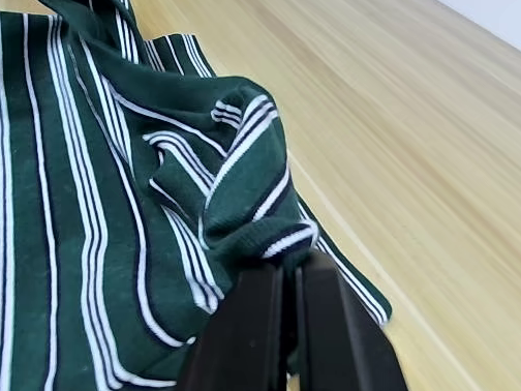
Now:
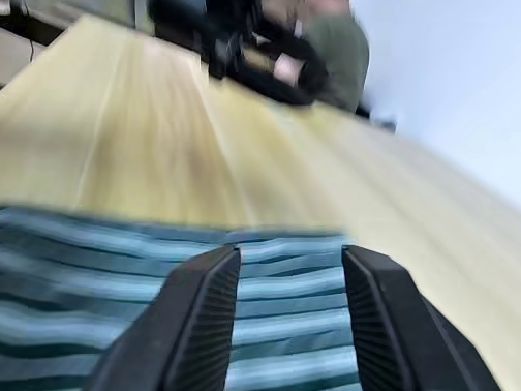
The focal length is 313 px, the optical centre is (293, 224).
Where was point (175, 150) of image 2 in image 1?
out of view
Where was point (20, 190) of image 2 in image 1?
out of view
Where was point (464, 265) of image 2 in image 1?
[317, 93]
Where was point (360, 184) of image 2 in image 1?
[206, 18]
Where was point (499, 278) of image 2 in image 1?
[358, 102]
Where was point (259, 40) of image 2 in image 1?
out of view
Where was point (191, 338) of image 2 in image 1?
on the gripper
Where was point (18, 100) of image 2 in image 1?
out of view
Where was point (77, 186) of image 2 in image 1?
out of view
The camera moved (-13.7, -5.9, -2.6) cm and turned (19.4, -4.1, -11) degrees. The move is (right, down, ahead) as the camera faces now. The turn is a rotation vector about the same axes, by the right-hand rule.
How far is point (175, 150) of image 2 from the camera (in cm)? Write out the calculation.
In image 1: out of view, so can't triangulate
Depth by eye ≈ 34.9 cm
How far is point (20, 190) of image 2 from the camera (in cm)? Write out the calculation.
In image 1: out of view, so can't triangulate
Depth by eye ≈ 22.0 cm
